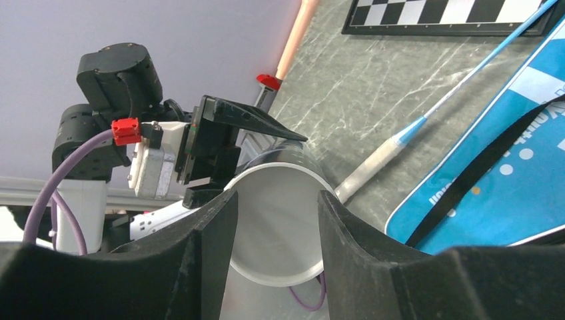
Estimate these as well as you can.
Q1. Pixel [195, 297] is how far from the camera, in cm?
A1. 8.4 centimeters.

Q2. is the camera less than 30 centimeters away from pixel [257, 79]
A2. No.

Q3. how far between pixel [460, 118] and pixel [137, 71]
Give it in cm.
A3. 38.6 centimeters.

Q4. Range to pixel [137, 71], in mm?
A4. 285 millimeters.

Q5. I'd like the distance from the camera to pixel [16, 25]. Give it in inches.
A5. 19.0 inches.

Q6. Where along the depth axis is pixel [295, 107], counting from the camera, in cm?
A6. 66.1 centimeters.

